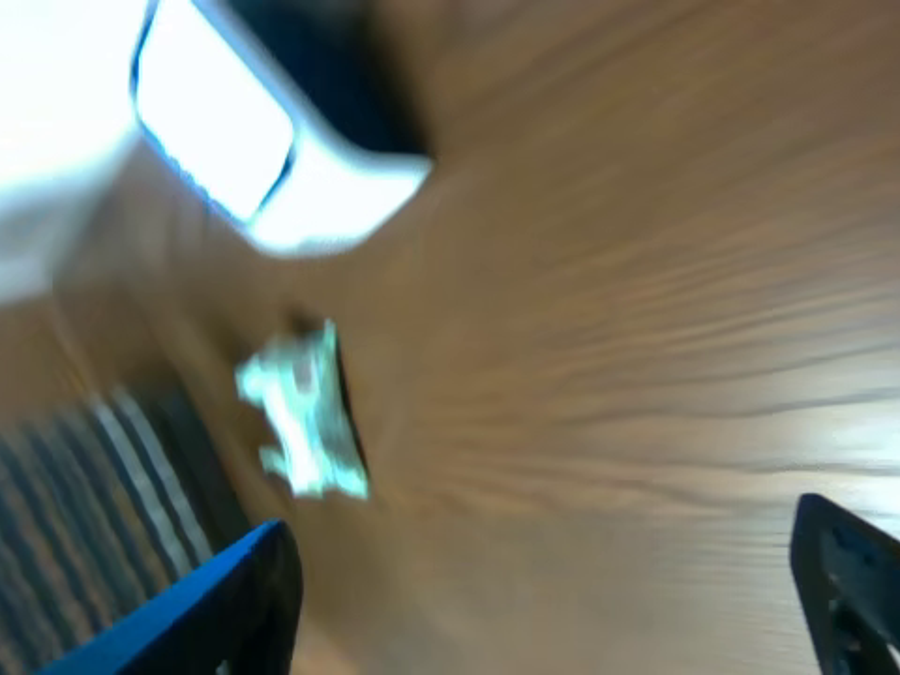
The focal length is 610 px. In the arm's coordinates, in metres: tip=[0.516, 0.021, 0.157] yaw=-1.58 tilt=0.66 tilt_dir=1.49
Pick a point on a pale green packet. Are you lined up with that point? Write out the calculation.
Pale green packet: pixel (289, 381)
Going straight down, the gripper lands at: (813, 297)
Gap right in the picture ≈ -0.309 m
Gap up in the picture ≈ -0.118 m
Picture right, in the arm's axes = (cos(yaw), sin(yaw)) = (cos(-1.58), sin(-1.58)) = (-0.009, -1.000)
Picture up, in the arm's axes = (-sin(yaw), cos(yaw)) = (1.000, -0.009)
Move = gap right × picture right + gap up × picture up = -0.309 × (-0.009, -1.000) + (-0.118) × (1.000, -0.009) = (-0.115, 0.310) m
Goal = tip + move = (0.516, 0.021) + (-0.115, 0.310) = (0.401, 0.331) m
Distance to move = √((-0.115)² + 0.310²) = 0.331 m
Lined up (within 0.02 m)? 0.331 ≥ 0.02, so no
